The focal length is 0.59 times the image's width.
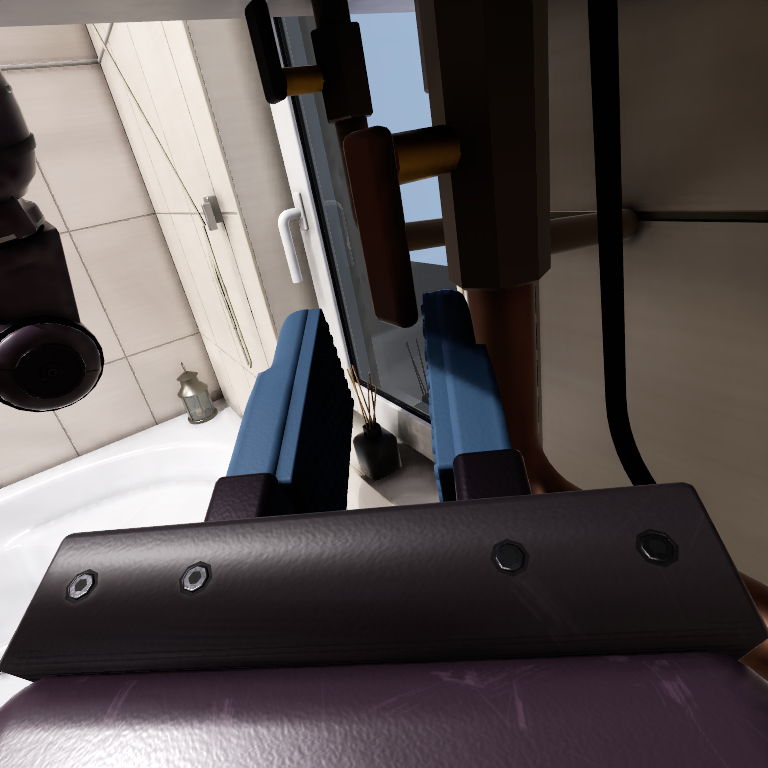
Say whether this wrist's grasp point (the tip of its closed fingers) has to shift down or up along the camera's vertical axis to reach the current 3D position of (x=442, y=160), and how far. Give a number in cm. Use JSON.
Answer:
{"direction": "up", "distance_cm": 4.9}

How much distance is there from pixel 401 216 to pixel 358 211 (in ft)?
0.043

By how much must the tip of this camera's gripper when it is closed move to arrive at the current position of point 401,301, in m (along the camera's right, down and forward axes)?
(0.005, -0.014, -0.007)

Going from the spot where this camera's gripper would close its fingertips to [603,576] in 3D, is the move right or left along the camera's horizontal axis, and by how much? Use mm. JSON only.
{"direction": "right", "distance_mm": 26}

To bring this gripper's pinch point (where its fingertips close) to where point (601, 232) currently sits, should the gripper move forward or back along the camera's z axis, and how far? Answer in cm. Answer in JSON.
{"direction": "forward", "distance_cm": 2.0}

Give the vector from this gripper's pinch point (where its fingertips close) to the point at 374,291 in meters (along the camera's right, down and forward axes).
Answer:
(-0.003, -0.018, 0.000)

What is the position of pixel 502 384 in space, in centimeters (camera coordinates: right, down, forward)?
(4.0, 0.0, 15.8)

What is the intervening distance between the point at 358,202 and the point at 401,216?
1.3 cm

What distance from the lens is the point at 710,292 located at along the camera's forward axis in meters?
0.250

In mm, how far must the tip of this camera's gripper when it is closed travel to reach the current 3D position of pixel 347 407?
19

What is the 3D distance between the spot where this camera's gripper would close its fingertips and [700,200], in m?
0.210

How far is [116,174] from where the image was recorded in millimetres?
1408

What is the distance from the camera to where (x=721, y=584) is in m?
0.054

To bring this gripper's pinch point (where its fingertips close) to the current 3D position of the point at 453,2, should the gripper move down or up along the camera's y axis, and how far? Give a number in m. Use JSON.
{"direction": "up", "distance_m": 0.082}

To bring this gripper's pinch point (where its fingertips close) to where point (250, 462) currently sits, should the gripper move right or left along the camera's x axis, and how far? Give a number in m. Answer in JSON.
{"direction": "left", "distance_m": 0.025}

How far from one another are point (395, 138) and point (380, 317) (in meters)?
0.046

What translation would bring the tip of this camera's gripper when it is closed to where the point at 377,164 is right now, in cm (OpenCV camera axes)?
(-0.2, -4.3, -2.2)

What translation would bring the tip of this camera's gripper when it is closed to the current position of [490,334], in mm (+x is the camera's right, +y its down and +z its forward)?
(34, -8, 20)

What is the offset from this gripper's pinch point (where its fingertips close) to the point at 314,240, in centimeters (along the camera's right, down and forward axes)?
(-12.4, -24.7, 70.2)

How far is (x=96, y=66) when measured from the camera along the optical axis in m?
1.312
